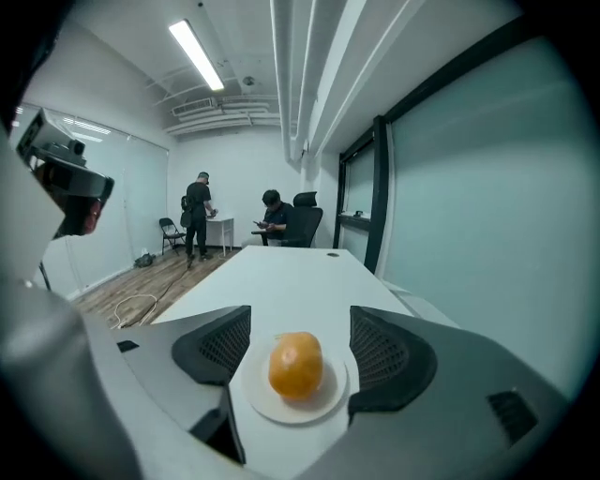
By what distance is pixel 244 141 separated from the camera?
2601 mm

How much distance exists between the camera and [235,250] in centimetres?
299.3

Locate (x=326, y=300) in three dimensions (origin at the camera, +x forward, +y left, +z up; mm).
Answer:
(370, -74, -175)

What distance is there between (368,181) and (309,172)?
143.4 cm

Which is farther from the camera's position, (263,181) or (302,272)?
(263,181)

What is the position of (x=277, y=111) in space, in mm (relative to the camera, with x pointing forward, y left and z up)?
(2263, 445, 2532)

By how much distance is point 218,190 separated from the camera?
277.1 centimetres

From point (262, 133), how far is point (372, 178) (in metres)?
2.662

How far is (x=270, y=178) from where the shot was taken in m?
2.818

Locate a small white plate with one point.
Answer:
(330, 397)

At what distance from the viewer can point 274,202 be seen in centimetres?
172.8

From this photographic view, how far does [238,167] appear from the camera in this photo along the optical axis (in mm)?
2713

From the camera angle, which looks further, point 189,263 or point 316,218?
point 189,263

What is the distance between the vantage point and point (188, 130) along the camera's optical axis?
2122 millimetres

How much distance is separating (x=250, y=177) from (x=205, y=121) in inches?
59.65

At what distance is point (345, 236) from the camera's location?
1871 mm

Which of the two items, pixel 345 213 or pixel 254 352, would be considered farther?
pixel 345 213

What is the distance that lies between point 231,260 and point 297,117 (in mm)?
3022
